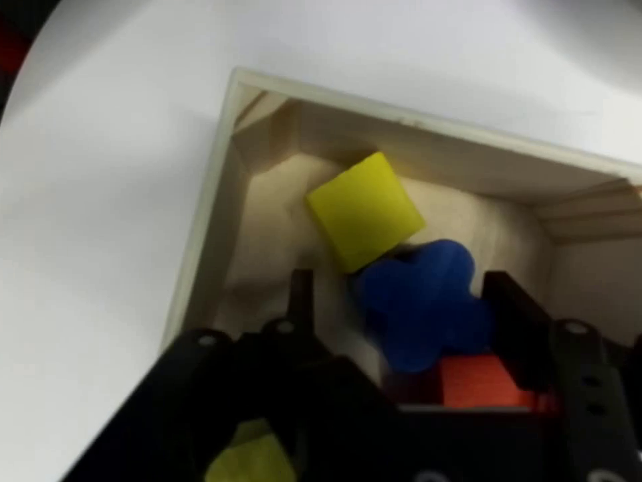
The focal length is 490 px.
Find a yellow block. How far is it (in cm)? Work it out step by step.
Pixel: (365, 210)
Edges: (324, 237), (404, 188)
Size in pixels = sqrt((404 - 324)^2 + (237 - 188)^2) = 94 px
Physical size ≈ 3.1 cm
Distance = focal length * physical size / size in pixels = 490 * 3.1 / 94 = 16.2 cm
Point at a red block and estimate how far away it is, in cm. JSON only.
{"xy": [482, 381], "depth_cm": 15.3}
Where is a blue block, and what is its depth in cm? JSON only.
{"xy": [420, 301], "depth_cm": 15.3}
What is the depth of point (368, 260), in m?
0.16
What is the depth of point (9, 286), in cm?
18.8
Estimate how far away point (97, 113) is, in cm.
19.3
